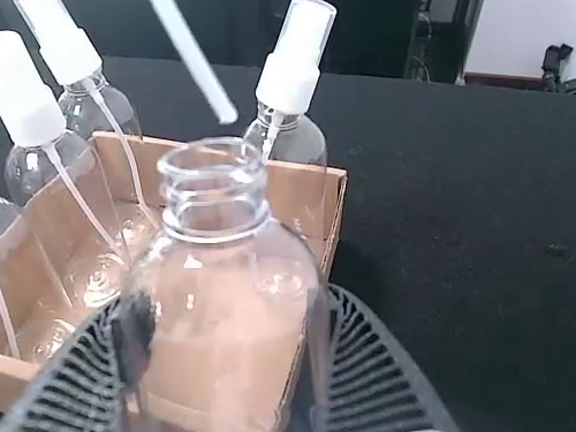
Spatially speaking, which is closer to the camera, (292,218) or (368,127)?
(292,218)

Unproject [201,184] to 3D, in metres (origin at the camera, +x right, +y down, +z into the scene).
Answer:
(-0.017, -0.006, 0.099)

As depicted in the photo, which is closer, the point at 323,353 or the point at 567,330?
the point at 323,353

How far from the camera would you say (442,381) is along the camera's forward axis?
24.4 cm

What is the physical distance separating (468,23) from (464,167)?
144.3cm

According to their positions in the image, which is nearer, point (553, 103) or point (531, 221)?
point (531, 221)

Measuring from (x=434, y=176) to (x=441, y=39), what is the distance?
1.528 meters

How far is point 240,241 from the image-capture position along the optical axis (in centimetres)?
10.7

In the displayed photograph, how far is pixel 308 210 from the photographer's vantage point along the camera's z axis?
0.244 m

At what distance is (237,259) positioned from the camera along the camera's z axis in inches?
4.19

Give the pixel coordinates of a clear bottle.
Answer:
(224, 317)

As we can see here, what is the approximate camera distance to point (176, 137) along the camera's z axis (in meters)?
0.384

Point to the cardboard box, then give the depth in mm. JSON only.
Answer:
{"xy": [143, 156], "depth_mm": 292}

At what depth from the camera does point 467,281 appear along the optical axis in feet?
0.927

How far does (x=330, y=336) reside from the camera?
0.367 feet

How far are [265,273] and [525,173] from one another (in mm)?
285

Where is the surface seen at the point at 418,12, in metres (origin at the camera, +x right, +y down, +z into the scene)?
(0.373, -0.584, 1.518)

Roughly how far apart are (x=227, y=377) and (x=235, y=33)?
826 millimetres

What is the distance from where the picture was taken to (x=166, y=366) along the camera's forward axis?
0.106m
